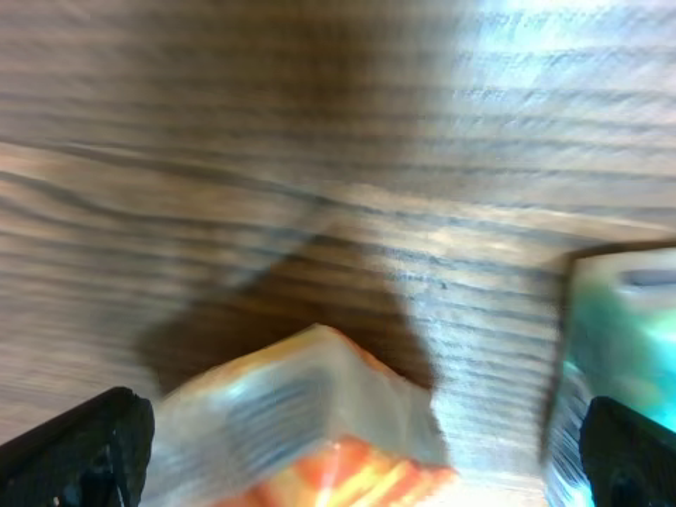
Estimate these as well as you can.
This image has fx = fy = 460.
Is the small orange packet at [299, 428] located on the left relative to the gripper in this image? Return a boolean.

True

